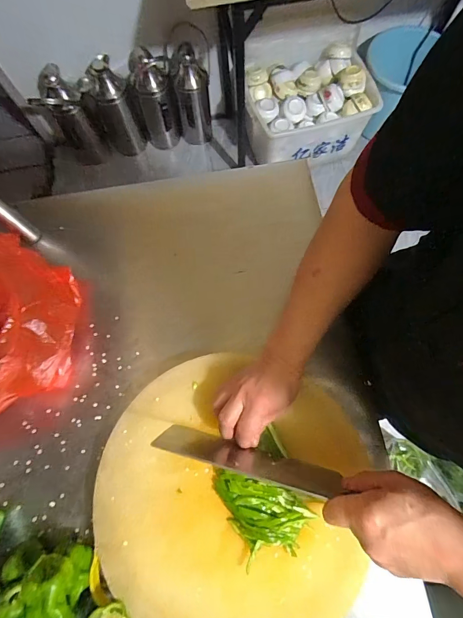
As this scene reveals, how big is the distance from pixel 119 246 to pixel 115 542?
0.431 metres

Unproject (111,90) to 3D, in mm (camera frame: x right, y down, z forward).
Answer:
(-430, -789, 1161)

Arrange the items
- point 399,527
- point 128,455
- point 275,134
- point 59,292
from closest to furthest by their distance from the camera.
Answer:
point 399,527 → point 128,455 → point 59,292 → point 275,134

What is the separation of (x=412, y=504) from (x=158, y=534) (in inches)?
12.26

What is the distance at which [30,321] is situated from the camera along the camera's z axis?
17.83 inches

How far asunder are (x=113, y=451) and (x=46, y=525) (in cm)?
13.8

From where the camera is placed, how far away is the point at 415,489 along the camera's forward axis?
307 millimetres

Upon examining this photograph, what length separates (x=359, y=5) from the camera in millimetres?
1149

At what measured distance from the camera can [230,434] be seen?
1.373 feet

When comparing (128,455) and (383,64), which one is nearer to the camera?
(128,455)

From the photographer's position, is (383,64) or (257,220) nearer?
(257,220)

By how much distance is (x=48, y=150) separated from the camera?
4.766 feet

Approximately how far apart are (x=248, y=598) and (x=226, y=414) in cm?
21.6

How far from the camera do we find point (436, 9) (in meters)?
1.246

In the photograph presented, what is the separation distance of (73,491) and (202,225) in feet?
1.461

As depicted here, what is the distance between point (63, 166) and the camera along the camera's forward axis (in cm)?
148.8

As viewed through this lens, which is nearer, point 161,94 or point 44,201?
point 44,201

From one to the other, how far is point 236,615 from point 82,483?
0.258 metres

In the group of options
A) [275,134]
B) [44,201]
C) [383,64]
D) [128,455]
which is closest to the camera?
[128,455]

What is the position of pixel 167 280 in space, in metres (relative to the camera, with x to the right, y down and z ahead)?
(-0.106, -0.050, 0.544)

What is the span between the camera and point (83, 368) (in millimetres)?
517

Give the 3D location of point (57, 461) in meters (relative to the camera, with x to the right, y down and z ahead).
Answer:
(-0.253, 0.220, 0.482)

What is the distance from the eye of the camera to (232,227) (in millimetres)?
559
